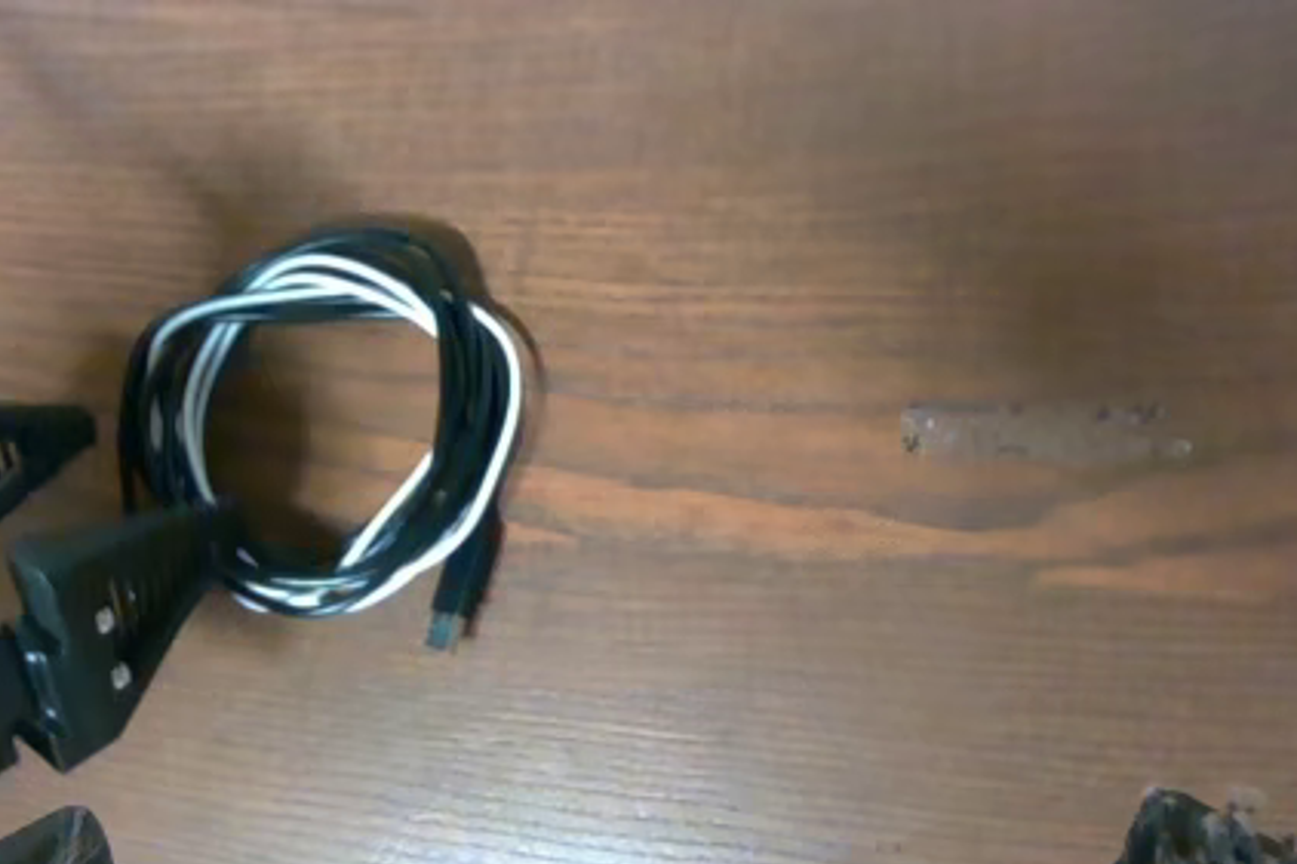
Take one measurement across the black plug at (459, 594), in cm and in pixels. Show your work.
Physical size ≈ 4.9 cm
Opposite edges: (441, 651), (488, 508)
Apparent size = sqrt((488 - 441)^2 + (651 - 508)^2) = 151 px
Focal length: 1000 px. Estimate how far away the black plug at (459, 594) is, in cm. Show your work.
Depth = focal length * physical size / apparent size = 1000 * 4.9 / 151 = 32.5 cm
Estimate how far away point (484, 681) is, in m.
0.33
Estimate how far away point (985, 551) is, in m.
0.30
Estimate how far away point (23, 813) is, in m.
0.36
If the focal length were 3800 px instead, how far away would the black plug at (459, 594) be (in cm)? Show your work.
Depth = focal length * physical size / apparent size = 3800 * 4.9 / 151 = 123.3 cm
